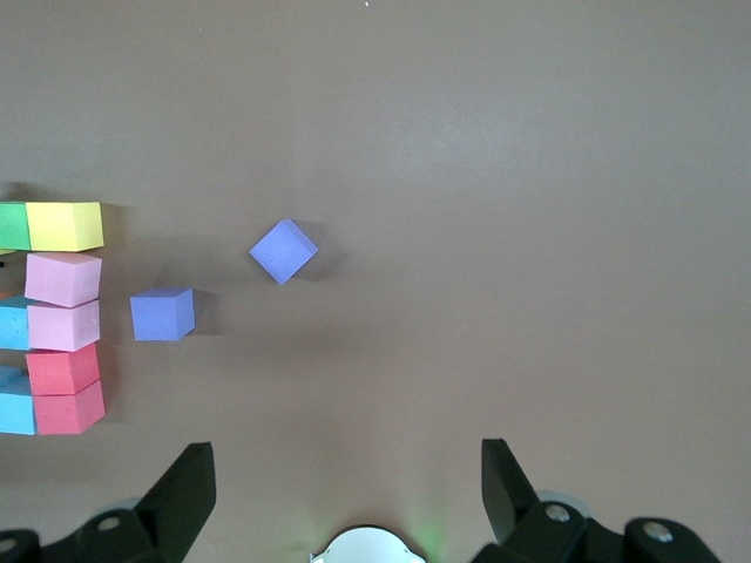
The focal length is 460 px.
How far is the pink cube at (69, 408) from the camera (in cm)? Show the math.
Physical size ≈ 5.6 cm
Opposite edges: (66, 395), (75, 433)
Size in pixels = √((75 - 66)² + (433 - 395)²) = 39 px
Distance = focal length · physical size / size in pixels = 460 · 5.6 / 39 = 66.1 cm
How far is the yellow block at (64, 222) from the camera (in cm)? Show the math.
Physical size ≈ 6.1 cm
Opposite edges: (64, 203), (64, 250)
Size in pixels = 250 - 203 = 47 px
Distance = focal length · physical size / size in pixels = 460 · 6.1 / 47 = 59.7 cm
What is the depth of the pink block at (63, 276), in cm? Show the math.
Physical size ≈ 7.1 cm
Opposite edges: (61, 305), (65, 252)
Size in pixels = √((65 - 61)² + (305 - 252)²) = 53 px
Distance = focal length · physical size / size in pixels = 460 · 7.1 / 53 = 61.6 cm
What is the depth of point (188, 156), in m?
0.622
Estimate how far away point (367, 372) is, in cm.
68.1
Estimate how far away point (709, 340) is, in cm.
66.6
